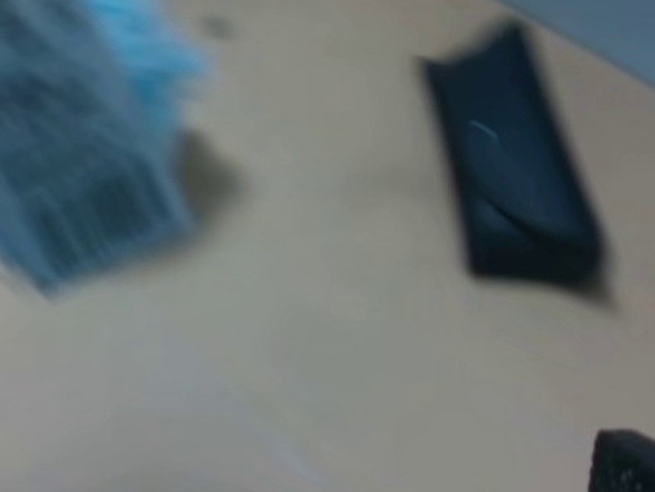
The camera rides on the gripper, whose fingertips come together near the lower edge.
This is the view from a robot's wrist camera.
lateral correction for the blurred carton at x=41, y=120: Left.
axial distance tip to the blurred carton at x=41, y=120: 0.070m.
